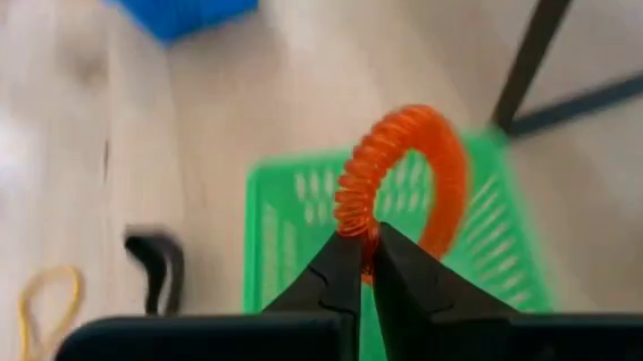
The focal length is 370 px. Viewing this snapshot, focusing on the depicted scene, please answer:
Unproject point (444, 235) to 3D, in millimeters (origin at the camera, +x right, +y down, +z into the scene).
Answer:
(38, 17, 113)

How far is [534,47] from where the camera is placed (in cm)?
16.0

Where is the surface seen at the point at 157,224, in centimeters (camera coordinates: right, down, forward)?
(-10.1, 2.7, 23.0)

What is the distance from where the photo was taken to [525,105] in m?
0.23

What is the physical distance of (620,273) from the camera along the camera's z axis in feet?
0.59

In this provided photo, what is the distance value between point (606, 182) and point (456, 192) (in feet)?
0.50

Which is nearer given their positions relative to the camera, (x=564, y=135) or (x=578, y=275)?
(x=578, y=275)

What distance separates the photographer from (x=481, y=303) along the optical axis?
0.06 m

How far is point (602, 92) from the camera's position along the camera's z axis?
0.23 meters

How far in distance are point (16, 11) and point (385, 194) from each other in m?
0.40

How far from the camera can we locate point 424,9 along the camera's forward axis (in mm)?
280

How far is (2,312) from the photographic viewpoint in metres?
0.22

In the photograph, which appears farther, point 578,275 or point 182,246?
point 182,246

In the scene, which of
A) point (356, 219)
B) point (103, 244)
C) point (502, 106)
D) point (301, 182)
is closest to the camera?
point (356, 219)

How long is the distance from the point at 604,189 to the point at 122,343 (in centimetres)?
24.2

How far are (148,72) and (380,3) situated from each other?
7.51 inches

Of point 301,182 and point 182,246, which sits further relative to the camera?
point 182,246

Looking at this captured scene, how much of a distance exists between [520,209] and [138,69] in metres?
0.29

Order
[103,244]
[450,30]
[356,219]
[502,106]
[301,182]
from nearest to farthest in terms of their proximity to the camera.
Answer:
[356,219]
[301,182]
[502,106]
[103,244]
[450,30]

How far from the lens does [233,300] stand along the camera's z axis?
20.3cm

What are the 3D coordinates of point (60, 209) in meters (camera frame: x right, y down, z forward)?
(-0.170, 0.019, 0.245)

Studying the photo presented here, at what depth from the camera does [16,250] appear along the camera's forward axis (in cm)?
23.6
